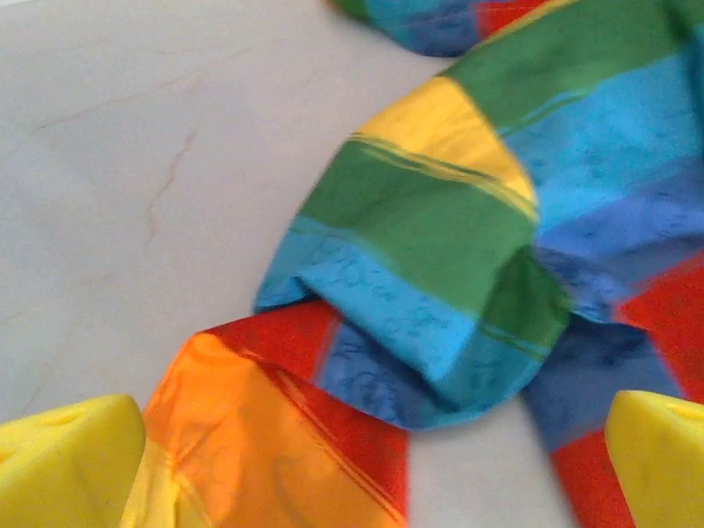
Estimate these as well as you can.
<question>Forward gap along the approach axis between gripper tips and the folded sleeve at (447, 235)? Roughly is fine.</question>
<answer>4 in</answer>
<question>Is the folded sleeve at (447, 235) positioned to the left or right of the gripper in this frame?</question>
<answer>right</answer>
